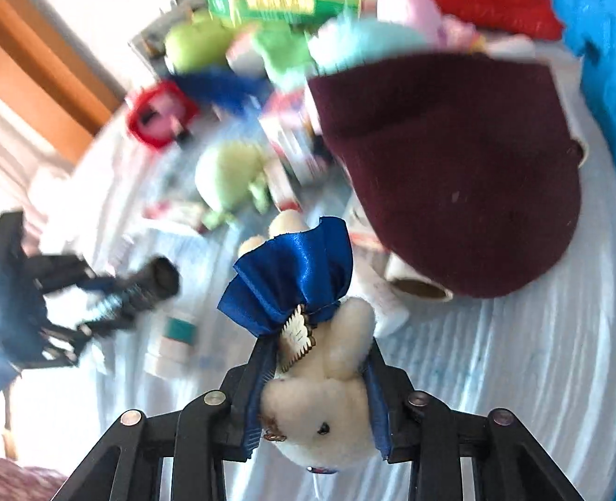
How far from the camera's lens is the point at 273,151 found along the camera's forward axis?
246mm

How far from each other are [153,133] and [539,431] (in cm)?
53.4

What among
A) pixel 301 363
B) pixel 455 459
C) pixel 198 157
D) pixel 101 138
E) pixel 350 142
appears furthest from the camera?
pixel 101 138

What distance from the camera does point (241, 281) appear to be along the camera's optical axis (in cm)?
9.8

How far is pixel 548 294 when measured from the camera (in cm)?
14.6

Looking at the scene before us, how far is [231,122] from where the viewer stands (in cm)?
35.5

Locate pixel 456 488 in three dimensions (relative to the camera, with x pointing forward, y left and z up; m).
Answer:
(0.037, -0.029, -0.047)

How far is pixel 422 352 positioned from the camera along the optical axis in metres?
0.166

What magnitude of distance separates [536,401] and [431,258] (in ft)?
0.405

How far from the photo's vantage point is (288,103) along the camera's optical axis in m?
0.210

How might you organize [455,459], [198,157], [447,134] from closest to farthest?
[455,459] < [447,134] < [198,157]

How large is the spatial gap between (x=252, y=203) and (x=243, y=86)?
177 millimetres

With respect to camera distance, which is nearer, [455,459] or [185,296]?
[455,459]

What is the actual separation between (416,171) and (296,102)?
0.394 feet

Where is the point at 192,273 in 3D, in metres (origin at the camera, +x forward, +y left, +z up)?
(0.260, 0.111, -0.021)

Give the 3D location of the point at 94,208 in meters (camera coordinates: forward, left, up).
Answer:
(0.427, 0.400, 0.086)

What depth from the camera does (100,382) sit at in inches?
9.91

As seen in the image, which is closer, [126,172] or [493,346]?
[493,346]

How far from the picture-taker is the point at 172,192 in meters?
0.331

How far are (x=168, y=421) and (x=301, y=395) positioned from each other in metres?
0.041

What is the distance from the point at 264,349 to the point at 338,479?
0.435ft

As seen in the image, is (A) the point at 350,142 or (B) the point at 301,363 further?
(A) the point at 350,142

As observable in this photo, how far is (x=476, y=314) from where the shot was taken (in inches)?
6.39
